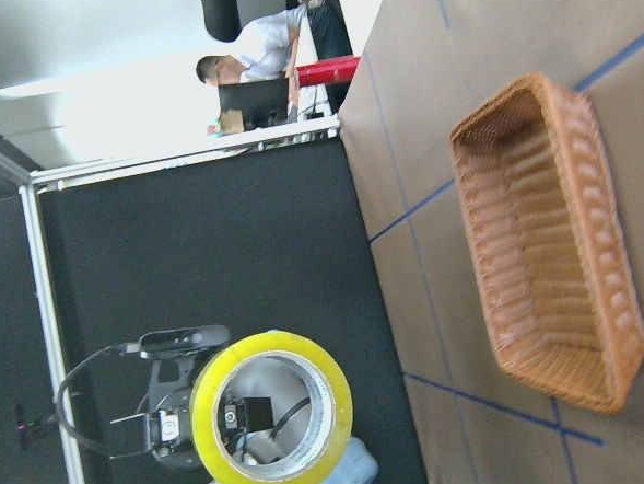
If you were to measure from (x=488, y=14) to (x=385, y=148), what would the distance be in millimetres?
540

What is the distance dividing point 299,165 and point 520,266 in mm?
985

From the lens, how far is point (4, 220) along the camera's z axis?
4.652 ft

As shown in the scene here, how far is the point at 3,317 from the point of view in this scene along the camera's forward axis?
138.1cm

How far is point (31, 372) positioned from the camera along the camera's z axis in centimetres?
135.5

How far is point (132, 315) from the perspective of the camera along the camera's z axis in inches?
56.96

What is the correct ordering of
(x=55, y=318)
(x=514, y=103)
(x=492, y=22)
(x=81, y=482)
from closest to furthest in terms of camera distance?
(x=514, y=103) < (x=492, y=22) < (x=81, y=482) < (x=55, y=318)

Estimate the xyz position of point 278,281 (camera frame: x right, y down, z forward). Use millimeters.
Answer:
(-130, 119, 1508)

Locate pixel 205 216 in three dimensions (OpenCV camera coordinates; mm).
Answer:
(-348, -77, 1514)

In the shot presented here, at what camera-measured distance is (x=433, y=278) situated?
42.02 inches

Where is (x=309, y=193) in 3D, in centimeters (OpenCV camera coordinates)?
(-3.7, -15.0, 155.8)

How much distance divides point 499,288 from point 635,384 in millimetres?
202

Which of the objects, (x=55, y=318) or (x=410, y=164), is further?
(x=55, y=318)

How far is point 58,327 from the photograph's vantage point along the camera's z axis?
1.390 metres

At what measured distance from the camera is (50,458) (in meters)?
1.320

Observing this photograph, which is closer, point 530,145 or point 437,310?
point 530,145

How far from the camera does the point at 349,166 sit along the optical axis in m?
1.580

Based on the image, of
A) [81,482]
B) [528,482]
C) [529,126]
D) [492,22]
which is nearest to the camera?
[529,126]

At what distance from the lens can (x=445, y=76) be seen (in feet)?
2.670

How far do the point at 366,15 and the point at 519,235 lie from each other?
98.4cm

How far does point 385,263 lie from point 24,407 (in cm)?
103.4

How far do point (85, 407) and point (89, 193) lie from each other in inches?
23.62

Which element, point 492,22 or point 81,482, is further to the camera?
point 81,482
